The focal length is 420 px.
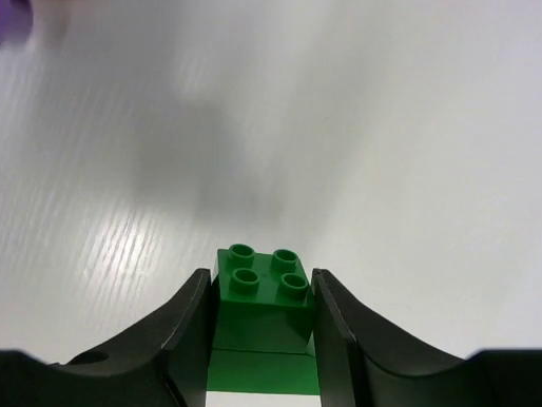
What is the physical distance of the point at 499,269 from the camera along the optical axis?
0.898 ft

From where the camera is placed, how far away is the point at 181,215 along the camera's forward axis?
205mm

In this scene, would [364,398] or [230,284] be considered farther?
[230,284]

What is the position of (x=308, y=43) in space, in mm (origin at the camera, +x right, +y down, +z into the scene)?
(17, -74, 197)

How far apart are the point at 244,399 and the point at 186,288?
0.157 m

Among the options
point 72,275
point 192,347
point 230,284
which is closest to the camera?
point 192,347

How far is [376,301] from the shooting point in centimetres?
25.4

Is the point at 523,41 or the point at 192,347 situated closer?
the point at 192,347

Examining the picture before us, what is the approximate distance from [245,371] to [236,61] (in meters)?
0.133

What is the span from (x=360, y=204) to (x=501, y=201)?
97 millimetres

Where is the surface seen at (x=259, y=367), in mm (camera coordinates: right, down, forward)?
(-4, 52, 129)

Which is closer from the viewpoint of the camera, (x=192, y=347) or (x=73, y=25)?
(x=192, y=347)

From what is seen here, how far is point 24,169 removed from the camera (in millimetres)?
181

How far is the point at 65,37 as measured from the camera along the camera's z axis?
6.71 inches

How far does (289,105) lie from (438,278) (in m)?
0.148

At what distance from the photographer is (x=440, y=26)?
21.2cm

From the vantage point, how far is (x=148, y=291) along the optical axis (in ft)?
0.697

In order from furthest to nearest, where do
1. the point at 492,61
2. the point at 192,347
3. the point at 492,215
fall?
the point at 492,215, the point at 492,61, the point at 192,347

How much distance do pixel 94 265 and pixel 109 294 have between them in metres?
0.018

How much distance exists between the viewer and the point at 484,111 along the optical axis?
0.234 metres

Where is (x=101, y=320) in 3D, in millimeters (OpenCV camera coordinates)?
(-87, 60, 210)

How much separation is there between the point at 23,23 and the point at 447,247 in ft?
0.800

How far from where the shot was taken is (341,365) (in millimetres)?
92
